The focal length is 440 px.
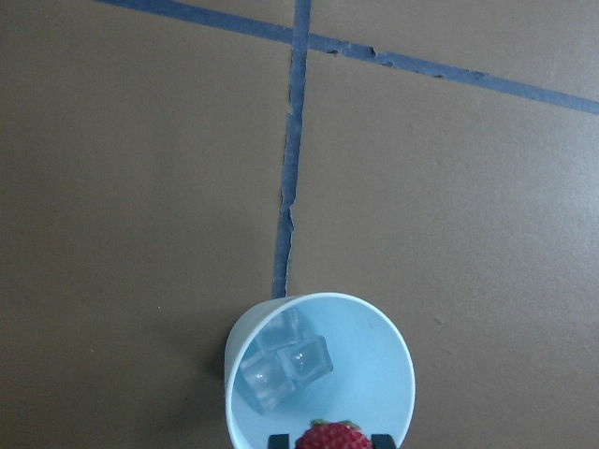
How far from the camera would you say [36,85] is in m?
0.219

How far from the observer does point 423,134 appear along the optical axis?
28.2 cm

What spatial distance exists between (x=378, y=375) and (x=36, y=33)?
23.7 cm

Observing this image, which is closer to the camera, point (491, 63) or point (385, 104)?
point (385, 104)

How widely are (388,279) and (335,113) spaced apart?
0.107m

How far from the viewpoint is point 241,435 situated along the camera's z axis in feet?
0.571

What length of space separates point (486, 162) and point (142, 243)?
0.226 m

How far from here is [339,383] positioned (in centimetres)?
22.1

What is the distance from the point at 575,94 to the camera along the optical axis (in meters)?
0.322

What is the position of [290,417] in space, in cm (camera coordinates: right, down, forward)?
(-0.5, 9.7, 22.2)

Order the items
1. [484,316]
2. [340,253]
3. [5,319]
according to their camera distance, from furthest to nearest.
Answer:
[484,316], [340,253], [5,319]

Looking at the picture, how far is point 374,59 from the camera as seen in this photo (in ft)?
0.904

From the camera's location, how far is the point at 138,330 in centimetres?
22.5

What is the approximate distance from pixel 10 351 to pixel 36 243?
0.053 meters

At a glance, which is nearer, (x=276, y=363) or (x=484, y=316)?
(x=276, y=363)

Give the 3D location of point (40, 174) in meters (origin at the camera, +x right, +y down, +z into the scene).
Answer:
(-0.130, -0.026, 0.217)

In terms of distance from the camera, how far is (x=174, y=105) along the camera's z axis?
9.37 inches

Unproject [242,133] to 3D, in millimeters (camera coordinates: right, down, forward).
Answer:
(-32, -53, 248)

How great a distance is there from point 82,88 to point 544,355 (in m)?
0.332

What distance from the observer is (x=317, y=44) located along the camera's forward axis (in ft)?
0.869

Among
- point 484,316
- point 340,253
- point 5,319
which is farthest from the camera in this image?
point 484,316

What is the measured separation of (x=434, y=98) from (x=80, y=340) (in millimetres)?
253
